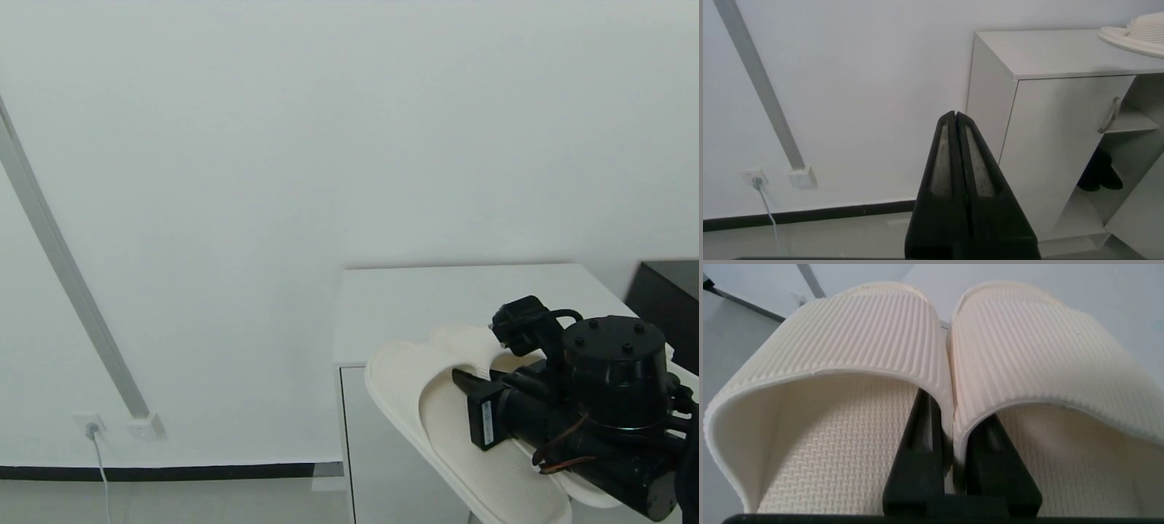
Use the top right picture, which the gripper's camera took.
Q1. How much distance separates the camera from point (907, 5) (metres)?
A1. ~0.55m.

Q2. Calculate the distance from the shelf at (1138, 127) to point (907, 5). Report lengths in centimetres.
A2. ~64cm.

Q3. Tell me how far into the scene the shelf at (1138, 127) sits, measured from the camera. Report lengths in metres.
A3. ~0.62m.

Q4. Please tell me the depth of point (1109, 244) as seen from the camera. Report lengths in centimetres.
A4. ~92cm.

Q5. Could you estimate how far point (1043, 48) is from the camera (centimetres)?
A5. ~51cm.

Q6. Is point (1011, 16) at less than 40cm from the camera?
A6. No.

